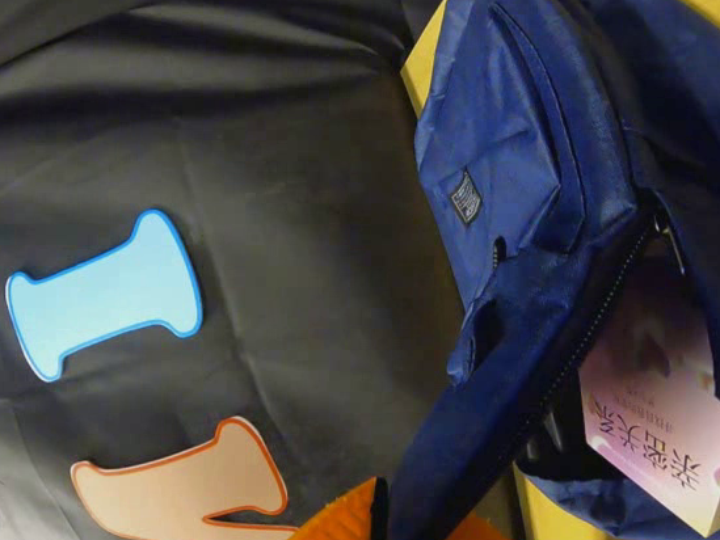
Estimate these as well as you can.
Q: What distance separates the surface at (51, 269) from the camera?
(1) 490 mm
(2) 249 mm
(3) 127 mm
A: 1
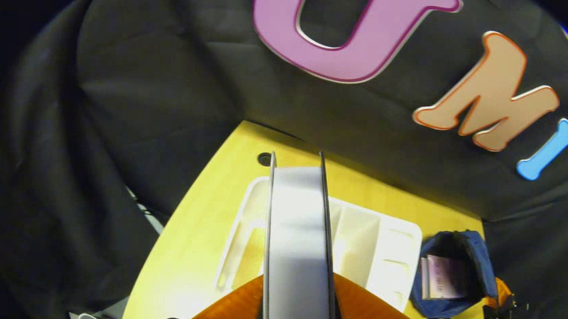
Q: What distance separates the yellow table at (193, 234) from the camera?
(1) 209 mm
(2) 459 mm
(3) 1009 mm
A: 2
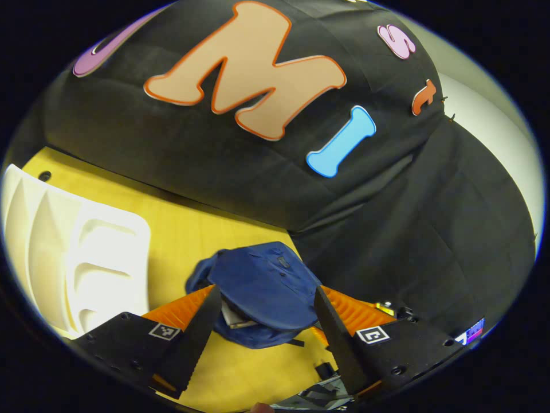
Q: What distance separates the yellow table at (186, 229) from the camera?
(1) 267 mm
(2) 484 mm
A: 2
